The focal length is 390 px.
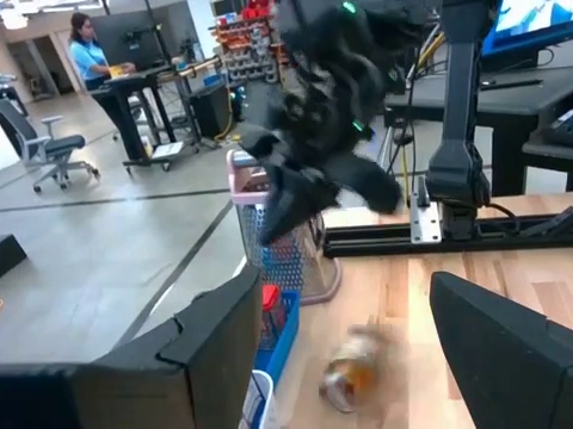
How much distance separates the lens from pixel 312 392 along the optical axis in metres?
0.465

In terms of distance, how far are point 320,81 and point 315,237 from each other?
31.2 centimetres

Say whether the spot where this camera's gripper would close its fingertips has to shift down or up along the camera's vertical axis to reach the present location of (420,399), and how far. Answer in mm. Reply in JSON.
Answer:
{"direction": "down", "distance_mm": 189}

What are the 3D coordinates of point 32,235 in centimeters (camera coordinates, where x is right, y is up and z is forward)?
(-210.8, -17.5, 334.5)

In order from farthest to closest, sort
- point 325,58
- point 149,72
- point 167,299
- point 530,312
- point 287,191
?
1. point 149,72
2. point 167,299
3. point 287,191
4. point 325,58
5. point 530,312

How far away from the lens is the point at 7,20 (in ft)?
18.001

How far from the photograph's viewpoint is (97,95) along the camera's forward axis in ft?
12.580

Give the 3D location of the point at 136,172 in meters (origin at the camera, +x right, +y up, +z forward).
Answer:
(-1.583, 0.450, 4.220)

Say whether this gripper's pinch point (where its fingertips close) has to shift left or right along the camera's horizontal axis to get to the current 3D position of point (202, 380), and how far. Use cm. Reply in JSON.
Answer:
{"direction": "left", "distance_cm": 3.2}

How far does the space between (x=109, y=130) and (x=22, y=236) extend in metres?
2.636

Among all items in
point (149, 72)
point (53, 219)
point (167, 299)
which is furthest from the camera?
point (149, 72)

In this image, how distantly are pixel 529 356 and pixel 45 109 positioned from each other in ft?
23.027

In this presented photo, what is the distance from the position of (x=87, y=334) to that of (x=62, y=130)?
165.08 inches

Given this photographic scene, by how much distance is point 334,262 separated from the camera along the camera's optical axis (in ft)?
2.212

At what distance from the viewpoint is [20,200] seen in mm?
4200

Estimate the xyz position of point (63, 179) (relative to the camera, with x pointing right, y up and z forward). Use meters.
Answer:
(-2.419, 0.384, 4.365)

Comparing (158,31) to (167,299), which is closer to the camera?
(167,299)

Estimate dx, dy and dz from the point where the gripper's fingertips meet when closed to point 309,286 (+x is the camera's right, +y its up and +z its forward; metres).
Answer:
(0.020, -0.093, 0.497)

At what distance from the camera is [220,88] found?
14.602ft

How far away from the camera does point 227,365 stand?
0.254ft

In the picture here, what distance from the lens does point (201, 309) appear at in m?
0.081

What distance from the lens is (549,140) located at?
29.69 inches

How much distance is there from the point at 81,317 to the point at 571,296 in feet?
7.583

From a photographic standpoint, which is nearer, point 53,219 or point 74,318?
point 74,318

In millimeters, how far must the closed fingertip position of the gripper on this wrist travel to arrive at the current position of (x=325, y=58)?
244

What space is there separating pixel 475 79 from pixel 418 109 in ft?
1.438

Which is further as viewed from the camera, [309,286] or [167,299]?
[167,299]
